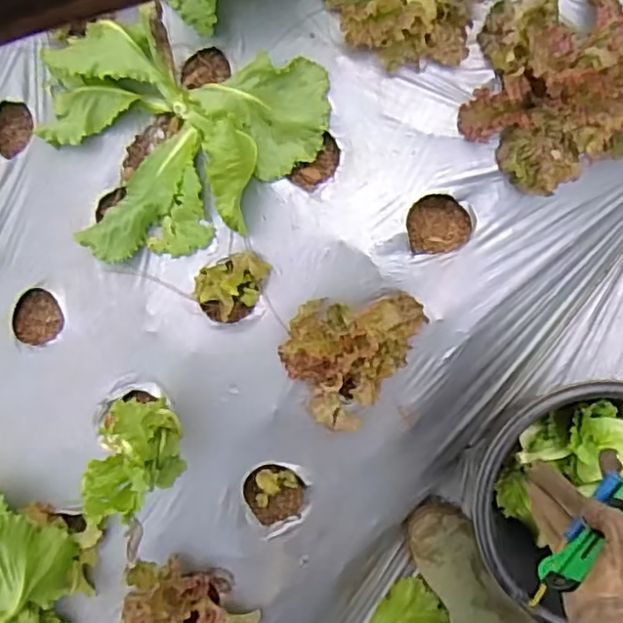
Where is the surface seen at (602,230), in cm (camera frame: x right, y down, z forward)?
(37.8, -10.5, 82.5)

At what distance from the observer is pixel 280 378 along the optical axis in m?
0.789

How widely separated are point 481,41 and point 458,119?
91 mm

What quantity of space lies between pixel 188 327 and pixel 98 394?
5.94 inches

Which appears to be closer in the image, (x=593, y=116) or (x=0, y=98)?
(x=593, y=116)

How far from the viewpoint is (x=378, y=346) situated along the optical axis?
2.402 feet

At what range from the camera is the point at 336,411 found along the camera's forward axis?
76.5 cm

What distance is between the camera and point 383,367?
0.741m

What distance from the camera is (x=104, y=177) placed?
2.688 feet

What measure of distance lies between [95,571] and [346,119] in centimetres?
64.7

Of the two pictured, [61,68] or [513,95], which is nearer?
[513,95]

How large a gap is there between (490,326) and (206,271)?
363 millimetres

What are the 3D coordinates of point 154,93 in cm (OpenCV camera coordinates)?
(-19.5, -27.1, 78.8)

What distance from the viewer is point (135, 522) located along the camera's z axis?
80.1cm

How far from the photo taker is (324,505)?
81.6cm

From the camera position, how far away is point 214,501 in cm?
80.2

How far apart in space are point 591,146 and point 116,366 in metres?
0.627

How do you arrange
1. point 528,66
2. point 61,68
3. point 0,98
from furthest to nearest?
point 0,98 > point 61,68 > point 528,66

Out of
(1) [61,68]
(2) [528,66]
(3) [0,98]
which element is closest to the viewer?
(2) [528,66]

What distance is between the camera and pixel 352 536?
0.834 metres

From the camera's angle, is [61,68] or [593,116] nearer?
[593,116]

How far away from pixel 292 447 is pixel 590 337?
441 millimetres

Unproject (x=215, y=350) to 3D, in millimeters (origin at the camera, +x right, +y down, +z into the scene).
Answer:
(-119, 48, 785)
